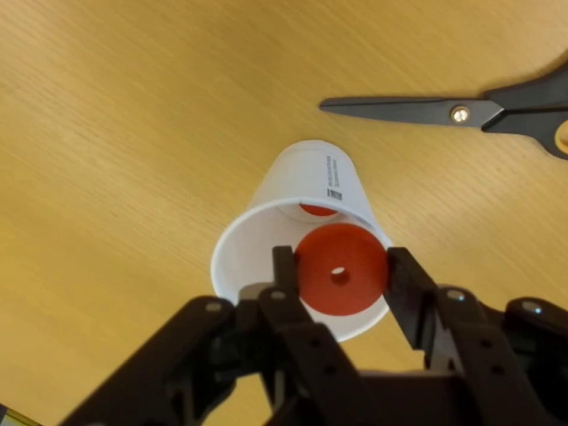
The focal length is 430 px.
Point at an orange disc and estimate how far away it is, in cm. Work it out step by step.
Pixel: (341, 256)
Endpoints: (336, 223), (348, 315)
Apparent span = √((348 − 336)² + (315 − 223)²) = 93 px
Actual span ≈ 3.6 cm
Depth = focal length × actual span ÷ apparent span = 430 × 3.6 ÷ 93 = 16.6 cm
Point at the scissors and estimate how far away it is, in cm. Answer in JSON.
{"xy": [528, 108], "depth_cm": 24.9}
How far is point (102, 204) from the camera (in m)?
0.34
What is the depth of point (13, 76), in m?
0.29
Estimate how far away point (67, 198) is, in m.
0.34
